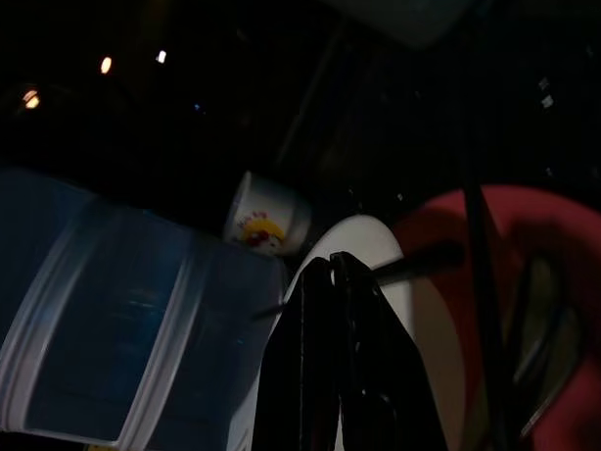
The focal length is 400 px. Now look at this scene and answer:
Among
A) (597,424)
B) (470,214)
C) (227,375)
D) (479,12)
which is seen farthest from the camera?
(227,375)

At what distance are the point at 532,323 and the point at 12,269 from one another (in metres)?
0.439

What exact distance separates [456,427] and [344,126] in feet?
1.273

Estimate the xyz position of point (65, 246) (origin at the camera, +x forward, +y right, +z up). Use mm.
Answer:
(342, -202, -18)

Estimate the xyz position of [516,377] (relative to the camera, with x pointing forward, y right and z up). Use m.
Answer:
(0.142, 0.077, -0.055)

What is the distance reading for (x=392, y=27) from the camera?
0.323 metres

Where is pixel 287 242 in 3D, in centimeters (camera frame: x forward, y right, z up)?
(46.5, -1.6, -2.0)

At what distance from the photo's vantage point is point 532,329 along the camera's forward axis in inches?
5.57

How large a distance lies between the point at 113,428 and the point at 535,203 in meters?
0.436

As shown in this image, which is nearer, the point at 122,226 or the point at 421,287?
the point at 421,287

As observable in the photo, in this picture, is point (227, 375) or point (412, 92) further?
point (227, 375)

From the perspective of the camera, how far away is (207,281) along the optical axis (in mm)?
399

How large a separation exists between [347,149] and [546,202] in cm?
30.7

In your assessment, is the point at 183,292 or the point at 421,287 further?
the point at 183,292

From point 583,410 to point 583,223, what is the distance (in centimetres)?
5.8

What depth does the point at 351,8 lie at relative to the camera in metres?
0.315

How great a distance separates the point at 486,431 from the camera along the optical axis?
141 mm

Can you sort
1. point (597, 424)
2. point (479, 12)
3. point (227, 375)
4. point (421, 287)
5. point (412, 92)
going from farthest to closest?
point (227, 375) > point (412, 92) > point (479, 12) > point (421, 287) > point (597, 424)

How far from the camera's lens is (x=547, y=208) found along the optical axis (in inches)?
5.70

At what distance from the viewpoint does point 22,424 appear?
349 millimetres

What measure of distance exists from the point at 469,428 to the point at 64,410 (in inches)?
16.04

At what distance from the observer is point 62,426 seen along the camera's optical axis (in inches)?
15.25

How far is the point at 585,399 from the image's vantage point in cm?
12.1
